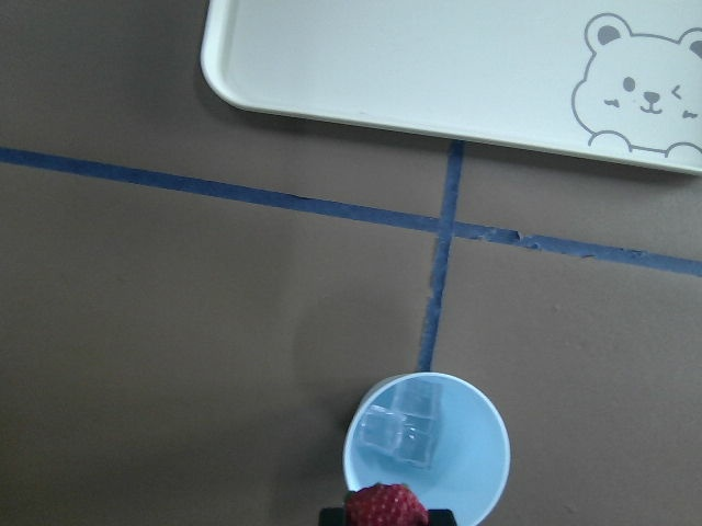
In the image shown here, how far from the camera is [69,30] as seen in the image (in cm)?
33.3

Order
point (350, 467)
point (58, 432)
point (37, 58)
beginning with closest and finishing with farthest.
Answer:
point (350, 467)
point (58, 432)
point (37, 58)

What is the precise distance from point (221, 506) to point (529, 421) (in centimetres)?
19.7

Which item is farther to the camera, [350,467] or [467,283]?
[467,283]

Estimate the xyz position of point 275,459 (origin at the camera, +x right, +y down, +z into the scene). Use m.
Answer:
(-0.046, 0.118, 0.311)

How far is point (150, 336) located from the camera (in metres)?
0.315

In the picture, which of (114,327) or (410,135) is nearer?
(114,327)

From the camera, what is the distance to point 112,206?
1.057 feet

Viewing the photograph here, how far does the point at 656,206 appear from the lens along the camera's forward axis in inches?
13.47

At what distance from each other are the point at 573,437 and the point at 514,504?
56mm

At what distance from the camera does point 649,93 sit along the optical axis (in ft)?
1.149

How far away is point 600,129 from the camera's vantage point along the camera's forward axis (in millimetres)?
345

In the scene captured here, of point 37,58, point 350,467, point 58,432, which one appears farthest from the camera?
point 37,58

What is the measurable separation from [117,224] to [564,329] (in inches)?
11.52

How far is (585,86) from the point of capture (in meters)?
0.348

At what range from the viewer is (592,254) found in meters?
0.336

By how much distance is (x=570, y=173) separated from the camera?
1.120 feet

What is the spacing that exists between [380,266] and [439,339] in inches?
2.34

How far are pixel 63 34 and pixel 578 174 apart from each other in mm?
353

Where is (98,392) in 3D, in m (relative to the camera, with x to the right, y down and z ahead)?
(-0.154, 0.077, 0.310)

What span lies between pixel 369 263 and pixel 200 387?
130 millimetres

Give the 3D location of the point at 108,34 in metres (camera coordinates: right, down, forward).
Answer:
(-0.160, -0.152, 0.334)

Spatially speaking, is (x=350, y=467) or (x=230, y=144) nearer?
(x=350, y=467)
